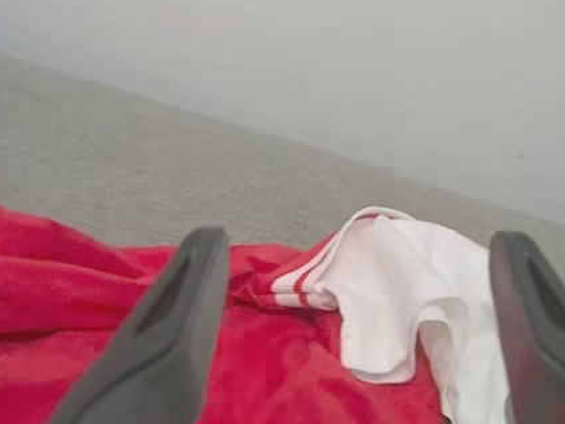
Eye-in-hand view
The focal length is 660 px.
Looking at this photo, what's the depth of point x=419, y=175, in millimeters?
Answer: Close to 634 mm.
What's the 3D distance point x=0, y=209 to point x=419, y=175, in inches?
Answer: 17.6 in or so.
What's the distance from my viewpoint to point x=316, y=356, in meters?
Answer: 0.246 m, roughly.
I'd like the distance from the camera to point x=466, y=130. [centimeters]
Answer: Roughly 59.4 cm.
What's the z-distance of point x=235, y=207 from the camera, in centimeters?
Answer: About 36.5 cm.
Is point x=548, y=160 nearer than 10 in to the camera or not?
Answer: No
